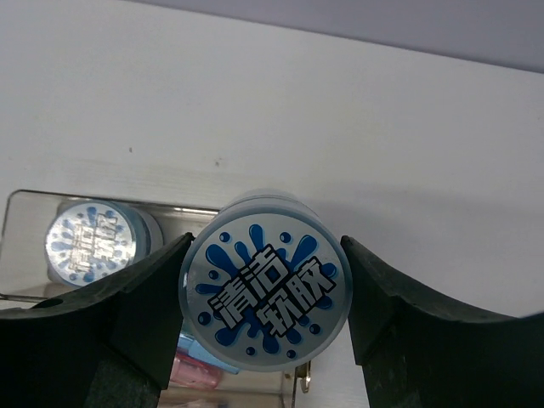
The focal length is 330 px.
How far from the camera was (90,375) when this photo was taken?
69 millimetres

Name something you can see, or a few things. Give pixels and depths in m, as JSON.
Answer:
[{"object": "round blue-white patterned roll", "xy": [265, 289], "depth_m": 0.119}]

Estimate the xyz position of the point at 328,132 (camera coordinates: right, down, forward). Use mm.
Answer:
(47, -67, 322)

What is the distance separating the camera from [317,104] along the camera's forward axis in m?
0.324

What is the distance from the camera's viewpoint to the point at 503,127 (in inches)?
13.29

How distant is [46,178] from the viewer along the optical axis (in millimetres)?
298

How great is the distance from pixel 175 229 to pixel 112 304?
232 mm

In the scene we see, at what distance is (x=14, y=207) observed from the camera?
29.3 cm

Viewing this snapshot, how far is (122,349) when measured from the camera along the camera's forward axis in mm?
81

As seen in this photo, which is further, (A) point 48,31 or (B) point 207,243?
(A) point 48,31

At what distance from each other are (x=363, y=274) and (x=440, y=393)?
0.046m

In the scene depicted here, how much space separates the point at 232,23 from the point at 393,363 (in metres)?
0.333

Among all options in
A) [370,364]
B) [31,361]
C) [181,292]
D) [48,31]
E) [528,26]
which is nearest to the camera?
[31,361]

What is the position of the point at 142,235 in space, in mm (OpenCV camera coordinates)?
(-101, 25, 245)

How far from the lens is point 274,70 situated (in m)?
0.323

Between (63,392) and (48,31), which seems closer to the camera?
(63,392)

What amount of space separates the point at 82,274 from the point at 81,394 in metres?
0.183

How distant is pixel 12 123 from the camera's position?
0.300 metres
